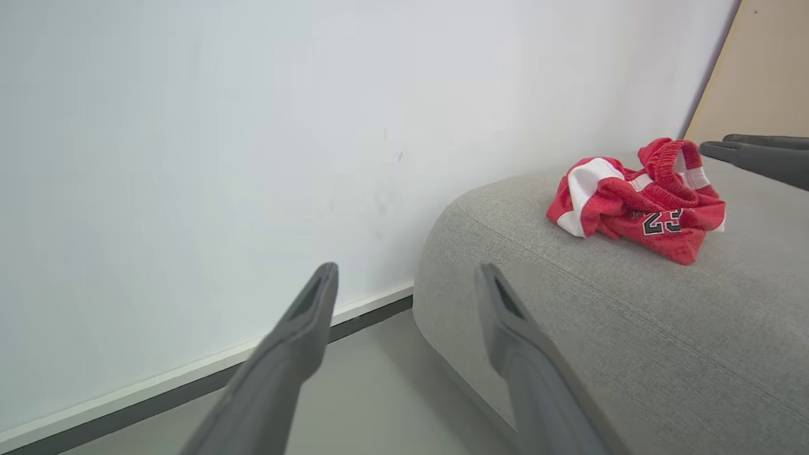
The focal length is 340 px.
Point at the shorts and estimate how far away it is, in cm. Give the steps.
Position in the image: (639, 202)
Opposite edges: (567, 171), (724, 213)
Apparent size = sqrt((724 - 567)^2 + (213 - 171)^2) = 163 px
Physical size: about 16.4 cm
Distance = focal length * physical size / apparent size = 340 * 16.4 / 163 = 34.2 cm
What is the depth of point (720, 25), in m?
1.032
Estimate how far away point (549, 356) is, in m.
0.079
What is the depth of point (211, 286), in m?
0.464
